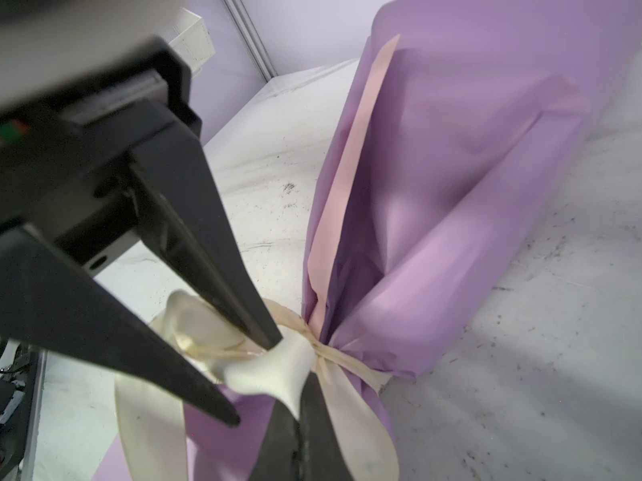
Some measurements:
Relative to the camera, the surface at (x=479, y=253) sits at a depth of 0.13 meters.
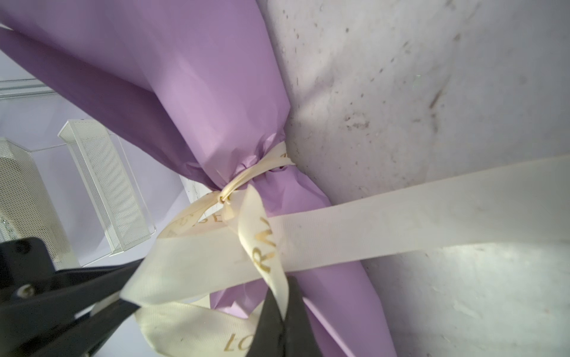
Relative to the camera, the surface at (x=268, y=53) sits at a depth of 0.12 meters.
